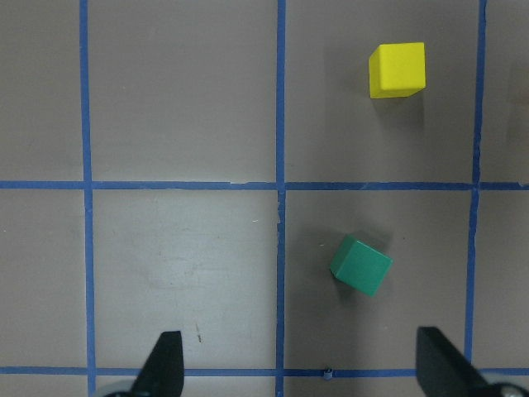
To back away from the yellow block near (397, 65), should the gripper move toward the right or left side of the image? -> left
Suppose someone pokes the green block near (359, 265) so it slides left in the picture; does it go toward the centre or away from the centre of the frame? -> toward the centre
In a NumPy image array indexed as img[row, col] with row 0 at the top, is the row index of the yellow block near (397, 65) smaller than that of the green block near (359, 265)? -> yes
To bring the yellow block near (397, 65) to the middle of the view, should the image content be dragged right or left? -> left
